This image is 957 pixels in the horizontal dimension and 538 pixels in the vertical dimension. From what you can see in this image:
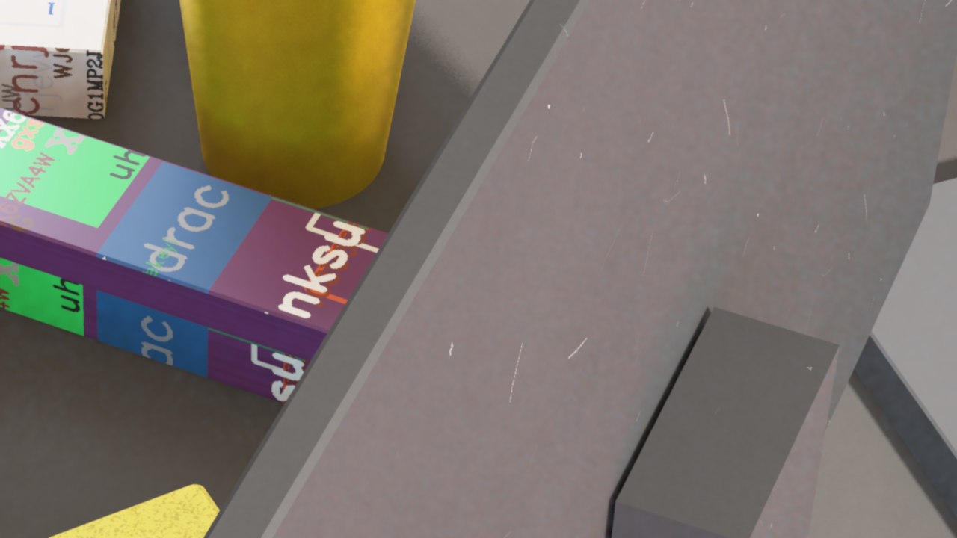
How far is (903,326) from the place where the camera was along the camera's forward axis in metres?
1.11

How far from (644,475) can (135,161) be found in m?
0.44

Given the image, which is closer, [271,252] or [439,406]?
[439,406]

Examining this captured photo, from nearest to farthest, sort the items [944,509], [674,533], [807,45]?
[674,533] < [807,45] < [944,509]

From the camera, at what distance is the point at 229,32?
111.2 centimetres

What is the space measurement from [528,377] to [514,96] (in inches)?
2.69

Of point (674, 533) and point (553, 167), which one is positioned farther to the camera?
point (674, 533)

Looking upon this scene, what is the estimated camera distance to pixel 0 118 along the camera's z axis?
1.13 meters

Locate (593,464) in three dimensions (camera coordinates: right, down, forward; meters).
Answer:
(0.020, 0.034, 0.680)

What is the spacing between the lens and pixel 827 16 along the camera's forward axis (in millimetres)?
774

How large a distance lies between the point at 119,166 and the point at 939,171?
0.25 metres

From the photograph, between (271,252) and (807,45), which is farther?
(271,252)

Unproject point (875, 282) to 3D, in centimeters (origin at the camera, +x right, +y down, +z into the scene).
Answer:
(9.7, 0.3, 95.3)

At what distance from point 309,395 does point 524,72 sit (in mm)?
72

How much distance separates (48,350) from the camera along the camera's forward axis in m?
1.12

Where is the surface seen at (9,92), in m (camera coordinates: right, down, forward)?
(-0.142, -0.053, 1.181)

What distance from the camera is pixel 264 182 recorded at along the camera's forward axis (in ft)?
3.79

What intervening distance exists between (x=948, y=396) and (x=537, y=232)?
20.62 inches

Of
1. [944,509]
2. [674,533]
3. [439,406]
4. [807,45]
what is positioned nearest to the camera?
[439,406]

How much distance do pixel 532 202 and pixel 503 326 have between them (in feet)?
0.07

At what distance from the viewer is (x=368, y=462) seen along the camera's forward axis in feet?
1.73

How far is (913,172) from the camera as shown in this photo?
0.96m

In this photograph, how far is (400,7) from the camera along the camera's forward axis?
1.12 meters
